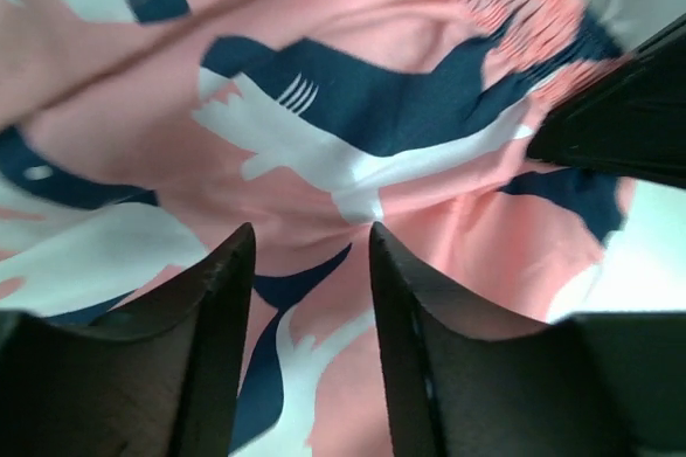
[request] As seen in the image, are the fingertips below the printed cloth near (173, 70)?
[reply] yes
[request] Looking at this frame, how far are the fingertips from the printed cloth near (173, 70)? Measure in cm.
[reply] 7.0
